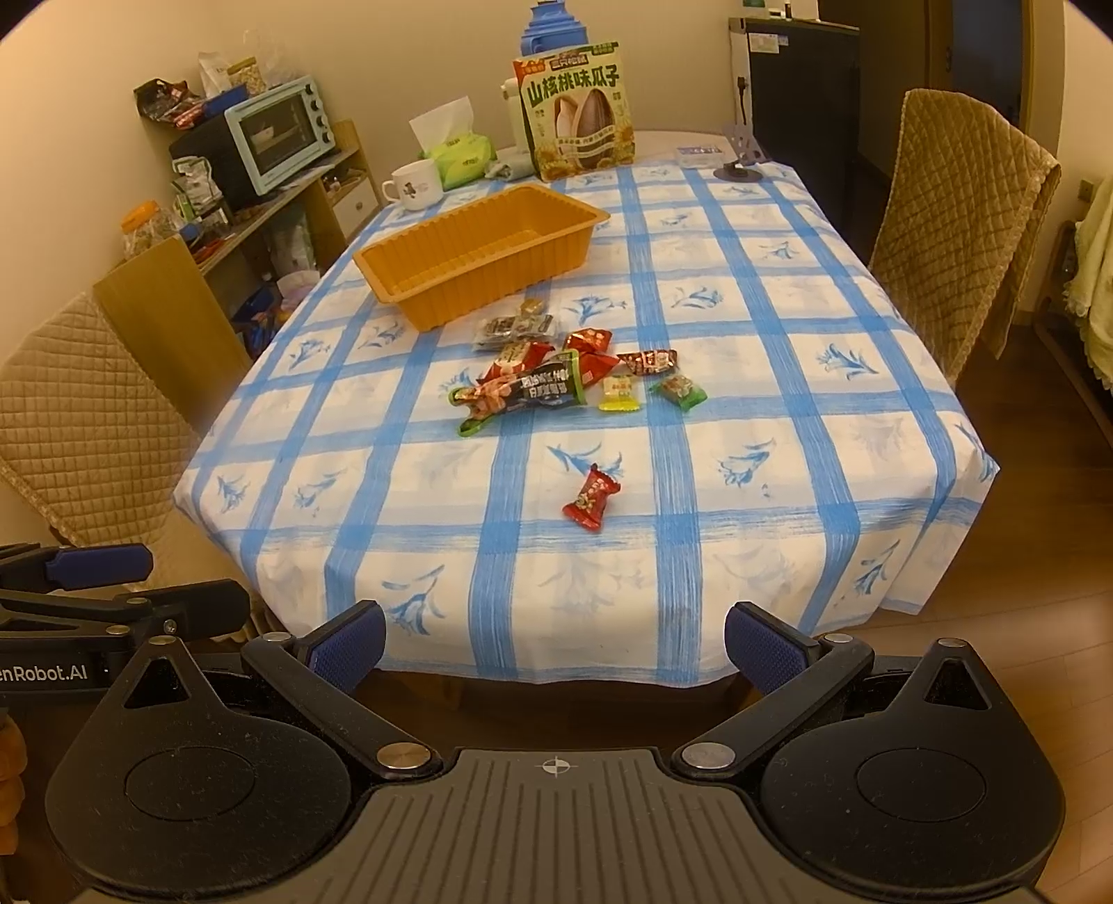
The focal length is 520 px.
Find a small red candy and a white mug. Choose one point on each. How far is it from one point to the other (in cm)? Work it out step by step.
Small red candy: at (589, 506), depth ~ 35.0 cm
White mug: at (415, 183), depth ~ 80.6 cm
Gap across the image ~ 61.8 cm
Depth gap = 80.6 - 35.0 = 45.6 cm
Straight-line distance = sqrt(gap across the image**2 + depth gap**2) = sqrt(61.8**2 + 45.6**2) = 76.8 cm
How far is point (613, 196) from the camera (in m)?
0.732
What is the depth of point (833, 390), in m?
0.395
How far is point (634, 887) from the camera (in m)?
0.037
